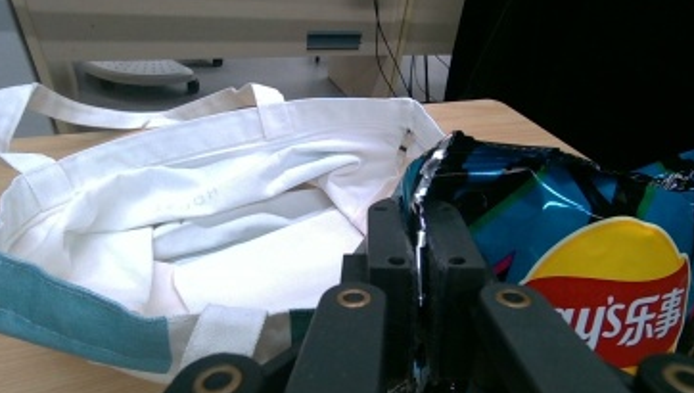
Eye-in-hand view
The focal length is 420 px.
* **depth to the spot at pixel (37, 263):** 241 mm
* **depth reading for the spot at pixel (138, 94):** 1776 mm
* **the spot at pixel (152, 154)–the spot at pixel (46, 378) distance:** 166 mm
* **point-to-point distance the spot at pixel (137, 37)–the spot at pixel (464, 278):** 1449 mm
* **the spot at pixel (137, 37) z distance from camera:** 1279 mm
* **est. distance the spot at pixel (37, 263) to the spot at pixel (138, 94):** 1743 mm
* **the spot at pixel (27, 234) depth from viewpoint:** 246 mm
